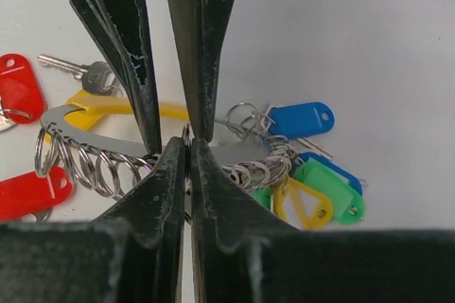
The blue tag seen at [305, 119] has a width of 2.1 cm.
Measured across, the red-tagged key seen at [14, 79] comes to 2.2 cm.
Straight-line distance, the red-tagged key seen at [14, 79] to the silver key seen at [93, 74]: 4.7 cm.
